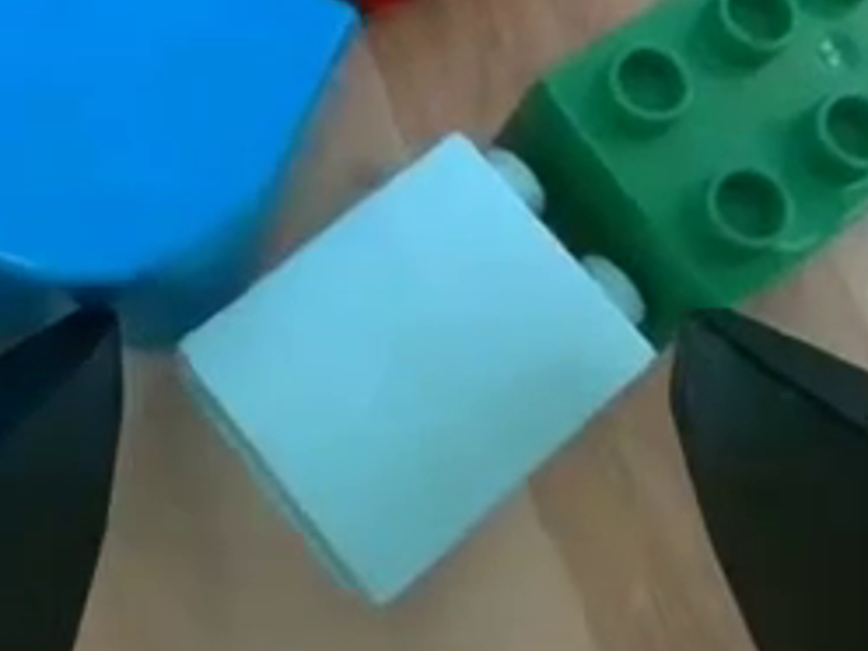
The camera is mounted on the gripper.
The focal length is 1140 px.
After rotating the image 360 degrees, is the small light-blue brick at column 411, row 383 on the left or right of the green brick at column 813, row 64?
Left.
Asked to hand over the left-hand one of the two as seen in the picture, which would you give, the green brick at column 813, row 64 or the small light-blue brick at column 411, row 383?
The small light-blue brick.
